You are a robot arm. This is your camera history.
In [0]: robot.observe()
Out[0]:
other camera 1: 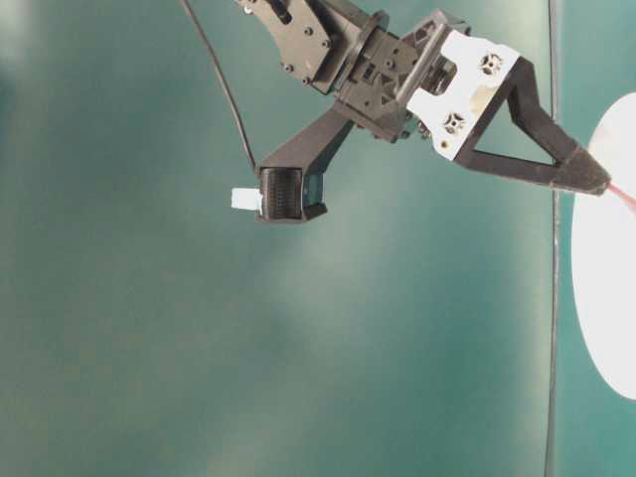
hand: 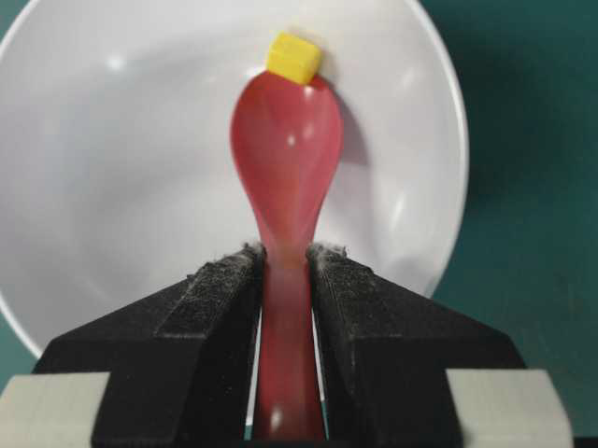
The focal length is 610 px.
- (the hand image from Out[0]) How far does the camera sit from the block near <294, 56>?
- 200 millimeters
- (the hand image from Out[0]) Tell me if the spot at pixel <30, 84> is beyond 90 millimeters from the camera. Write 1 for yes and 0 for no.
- 1
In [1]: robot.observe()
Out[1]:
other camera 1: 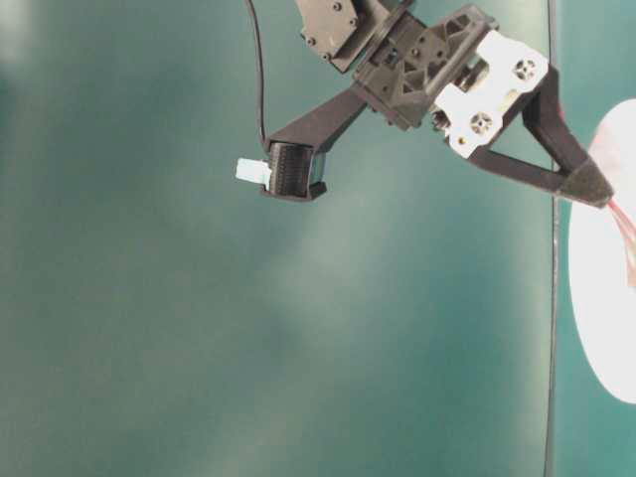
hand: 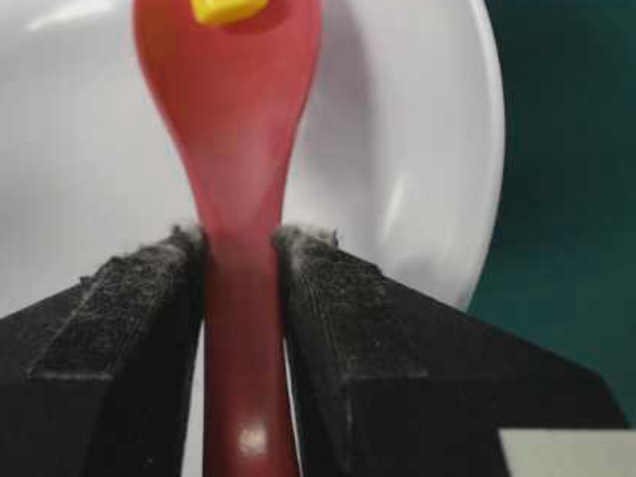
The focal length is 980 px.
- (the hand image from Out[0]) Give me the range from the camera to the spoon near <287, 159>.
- 176 millimeters
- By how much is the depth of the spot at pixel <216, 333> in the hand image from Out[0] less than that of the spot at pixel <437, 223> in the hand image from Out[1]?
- 94 millimeters
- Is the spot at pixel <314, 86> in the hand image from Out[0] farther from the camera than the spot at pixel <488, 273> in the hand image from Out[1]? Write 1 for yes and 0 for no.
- 0
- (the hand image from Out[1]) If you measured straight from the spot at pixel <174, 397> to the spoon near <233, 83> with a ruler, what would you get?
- 68 millimeters
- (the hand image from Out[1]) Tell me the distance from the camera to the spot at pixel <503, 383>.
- 84 millimeters
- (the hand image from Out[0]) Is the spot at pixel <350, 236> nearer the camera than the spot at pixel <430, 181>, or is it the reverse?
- the spot at pixel <430, 181>
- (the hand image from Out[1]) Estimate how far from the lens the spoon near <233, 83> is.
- 171 millimeters
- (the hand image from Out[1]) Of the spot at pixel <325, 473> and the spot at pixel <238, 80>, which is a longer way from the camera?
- the spot at pixel <238, 80>
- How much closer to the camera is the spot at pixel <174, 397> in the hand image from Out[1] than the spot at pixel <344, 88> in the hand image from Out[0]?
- 88 millimeters
